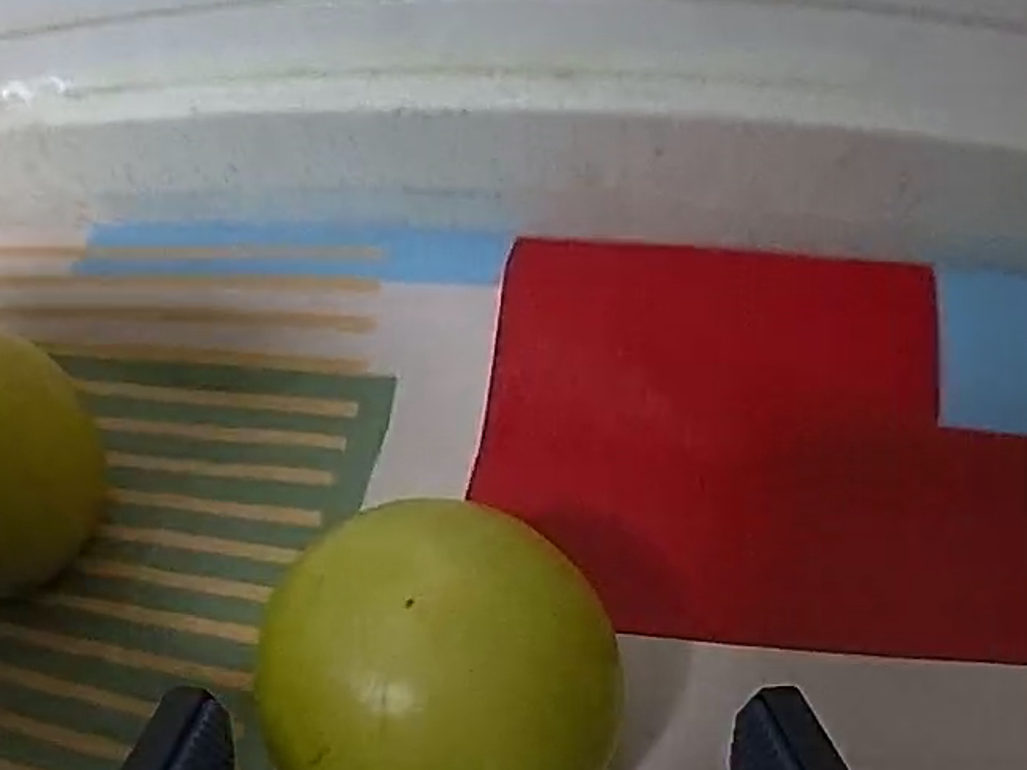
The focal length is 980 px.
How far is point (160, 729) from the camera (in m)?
0.101
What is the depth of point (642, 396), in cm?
17.5
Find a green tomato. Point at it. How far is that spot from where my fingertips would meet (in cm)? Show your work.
Where the fingertips would meet: at (487, 708), depth ≈ 12.9 cm
Green tomato: at (435, 661), depth ≈ 10.8 cm
Forward = object depth - fingertip depth = 10.8 - 12.9 = -2.1 cm
Right of the fingertips ≈ -0.6 cm
Down from the fingertips ≈ -1.2 cm
Distance = √(forward² + right² + down²) = √((-2.1)² + (-0.6)² + (-1.2)²) = 2.5 cm
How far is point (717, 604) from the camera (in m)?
0.152
